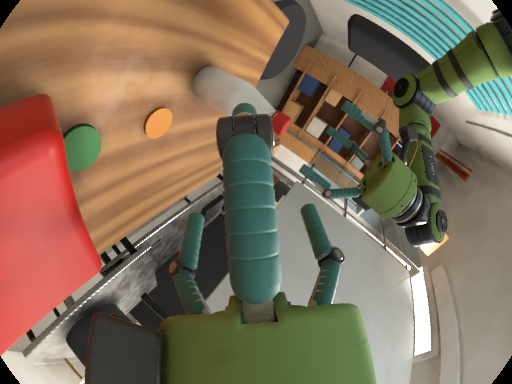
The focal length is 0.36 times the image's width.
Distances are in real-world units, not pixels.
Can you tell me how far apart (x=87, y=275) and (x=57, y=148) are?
0.131 meters

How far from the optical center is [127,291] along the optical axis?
0.475m

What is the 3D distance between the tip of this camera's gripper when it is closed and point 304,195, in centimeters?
117.1

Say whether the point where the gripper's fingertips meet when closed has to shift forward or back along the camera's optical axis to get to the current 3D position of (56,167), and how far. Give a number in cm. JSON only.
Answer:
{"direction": "back", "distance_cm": 8.0}

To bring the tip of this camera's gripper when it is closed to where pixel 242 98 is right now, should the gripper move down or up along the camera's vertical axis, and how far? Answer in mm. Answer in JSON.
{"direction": "up", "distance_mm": 107}

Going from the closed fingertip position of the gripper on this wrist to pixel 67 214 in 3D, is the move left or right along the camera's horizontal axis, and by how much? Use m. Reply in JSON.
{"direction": "left", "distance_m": 0.113}

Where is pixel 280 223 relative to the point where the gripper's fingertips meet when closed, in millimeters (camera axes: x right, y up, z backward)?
(134, -169, -821)

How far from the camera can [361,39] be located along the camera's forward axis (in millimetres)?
458

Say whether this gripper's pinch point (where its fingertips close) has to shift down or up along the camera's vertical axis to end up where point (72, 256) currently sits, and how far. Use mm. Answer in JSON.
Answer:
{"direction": "down", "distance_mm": 52}

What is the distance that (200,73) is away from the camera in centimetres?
19.9

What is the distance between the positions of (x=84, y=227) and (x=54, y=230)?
32 mm

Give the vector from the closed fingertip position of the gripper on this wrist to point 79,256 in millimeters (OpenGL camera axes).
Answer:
(-138, -54, 41)

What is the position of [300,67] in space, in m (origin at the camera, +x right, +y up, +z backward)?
(0.628, 1.756, -2.120)

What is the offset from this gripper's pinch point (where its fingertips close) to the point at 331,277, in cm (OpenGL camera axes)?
(5.0, -5.4, 3.6)

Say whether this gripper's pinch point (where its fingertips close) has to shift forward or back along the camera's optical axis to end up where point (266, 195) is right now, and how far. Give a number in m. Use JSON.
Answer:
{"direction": "back", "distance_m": 0.088}

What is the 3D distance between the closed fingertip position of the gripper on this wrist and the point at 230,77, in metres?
0.158

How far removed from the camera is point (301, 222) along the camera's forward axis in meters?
1.031

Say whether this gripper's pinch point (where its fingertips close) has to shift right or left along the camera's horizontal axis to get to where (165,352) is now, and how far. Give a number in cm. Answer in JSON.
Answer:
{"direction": "left", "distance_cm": 2.1}

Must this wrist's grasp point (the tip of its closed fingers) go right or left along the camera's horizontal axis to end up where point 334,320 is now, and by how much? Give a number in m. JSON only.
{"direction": "right", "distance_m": 0.024}

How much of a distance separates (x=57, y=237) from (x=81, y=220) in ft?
0.080
